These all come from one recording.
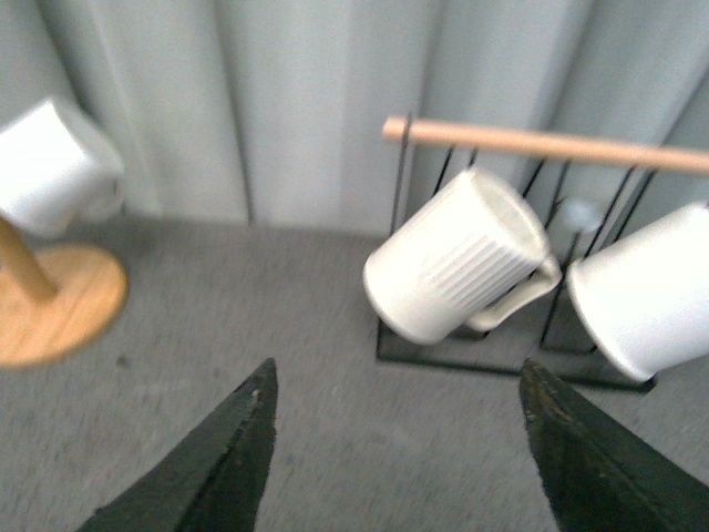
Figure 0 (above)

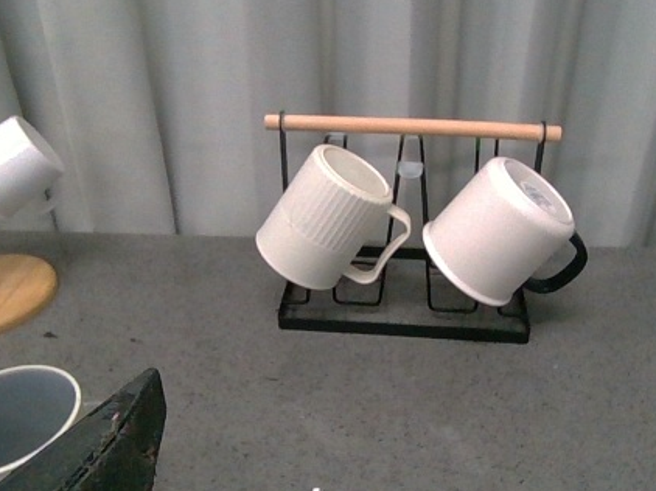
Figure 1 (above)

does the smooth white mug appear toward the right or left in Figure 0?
Left.
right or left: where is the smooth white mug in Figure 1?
Right.
